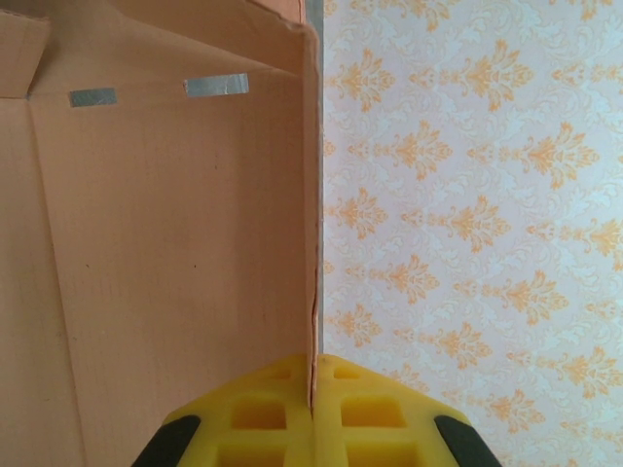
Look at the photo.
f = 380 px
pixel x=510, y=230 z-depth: 38.0 cm
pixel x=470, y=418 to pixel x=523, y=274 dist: 19.4 cm
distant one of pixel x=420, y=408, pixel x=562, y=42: pixel x=562, y=42
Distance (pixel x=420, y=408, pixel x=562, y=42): 37.6 cm
